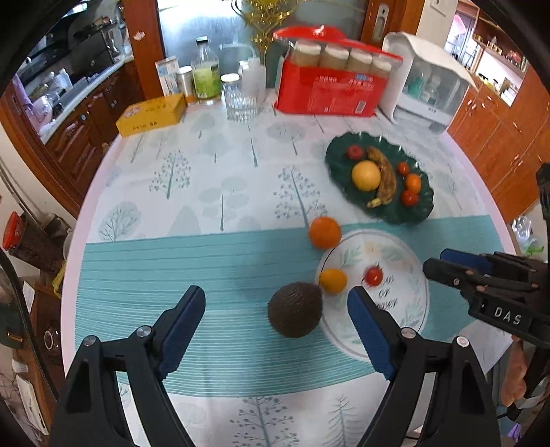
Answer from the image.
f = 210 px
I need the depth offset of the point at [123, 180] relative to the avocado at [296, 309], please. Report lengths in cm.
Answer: 14.8
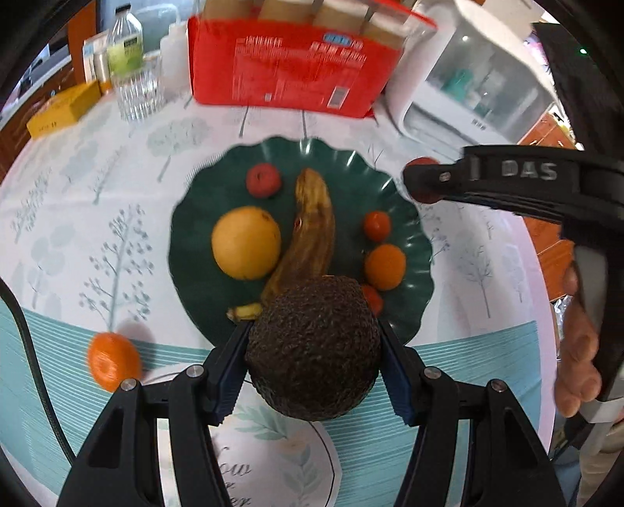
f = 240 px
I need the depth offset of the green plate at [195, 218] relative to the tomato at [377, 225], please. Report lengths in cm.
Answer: -3.4
